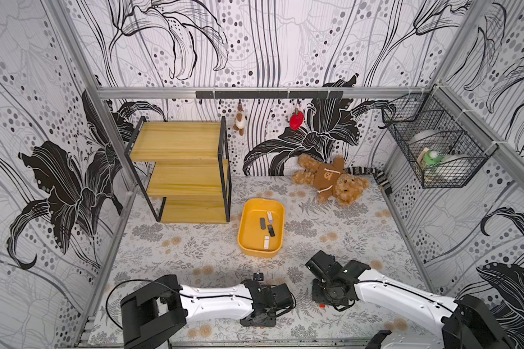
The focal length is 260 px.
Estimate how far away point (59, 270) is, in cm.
79.3
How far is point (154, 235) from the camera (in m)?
1.041
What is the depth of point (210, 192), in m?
0.939
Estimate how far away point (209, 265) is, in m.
0.961
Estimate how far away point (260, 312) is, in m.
0.584
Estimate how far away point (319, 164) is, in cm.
116.0
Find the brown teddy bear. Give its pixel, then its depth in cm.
(330, 179), 111.7 cm
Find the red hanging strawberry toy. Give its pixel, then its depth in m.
(296, 120), 0.961 m
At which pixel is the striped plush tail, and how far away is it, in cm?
(381, 178), 123.1 cm
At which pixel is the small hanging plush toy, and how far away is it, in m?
(240, 120), 0.957 m
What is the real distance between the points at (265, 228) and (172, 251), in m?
0.371
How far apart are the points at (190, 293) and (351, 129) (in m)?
0.932
